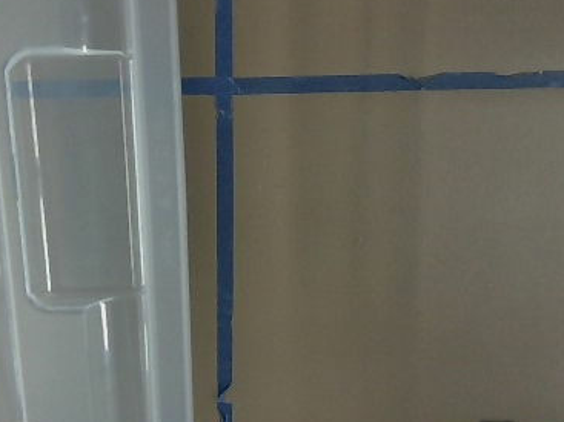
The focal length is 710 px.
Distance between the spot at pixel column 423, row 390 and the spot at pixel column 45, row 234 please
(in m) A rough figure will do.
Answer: Looks like 0.26 m.
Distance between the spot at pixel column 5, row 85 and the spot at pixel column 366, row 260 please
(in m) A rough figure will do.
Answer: Looks like 0.24 m.
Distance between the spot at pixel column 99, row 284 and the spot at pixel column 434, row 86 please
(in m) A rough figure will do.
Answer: Looks like 0.23 m.
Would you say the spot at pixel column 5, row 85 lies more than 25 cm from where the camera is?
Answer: Yes.
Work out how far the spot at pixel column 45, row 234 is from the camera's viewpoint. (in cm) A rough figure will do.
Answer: It's 42 cm away.
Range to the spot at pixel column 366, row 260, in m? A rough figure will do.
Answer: Around 0.45 m.
